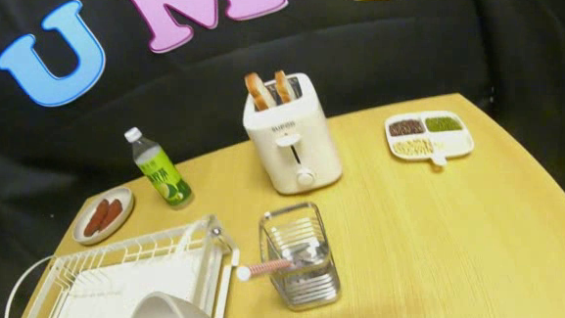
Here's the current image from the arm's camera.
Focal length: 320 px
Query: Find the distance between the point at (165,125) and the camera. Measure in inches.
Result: 31.5 inches
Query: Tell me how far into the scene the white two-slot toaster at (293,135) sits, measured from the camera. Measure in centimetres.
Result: 47.3 centimetres
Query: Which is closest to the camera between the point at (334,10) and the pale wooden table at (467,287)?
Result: the pale wooden table at (467,287)
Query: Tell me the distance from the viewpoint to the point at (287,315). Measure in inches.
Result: 13.0 inches
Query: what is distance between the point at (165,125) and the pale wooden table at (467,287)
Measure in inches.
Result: 30.1 inches
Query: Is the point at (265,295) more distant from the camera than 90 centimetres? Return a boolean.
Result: false
